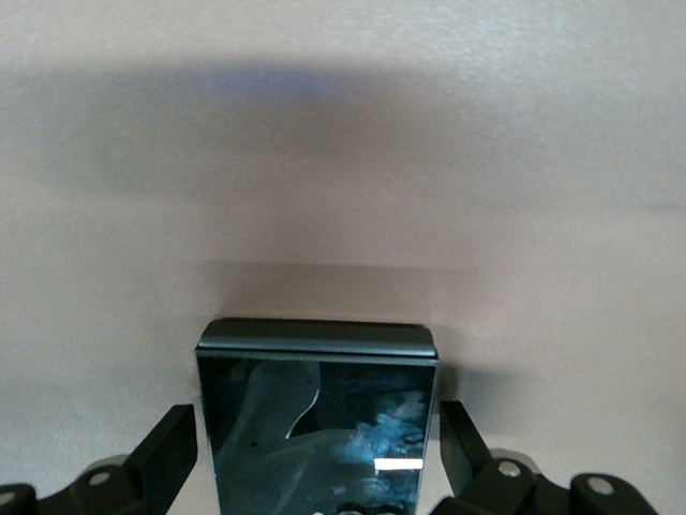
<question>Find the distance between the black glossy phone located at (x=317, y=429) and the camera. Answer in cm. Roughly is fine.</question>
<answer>13 cm</answer>
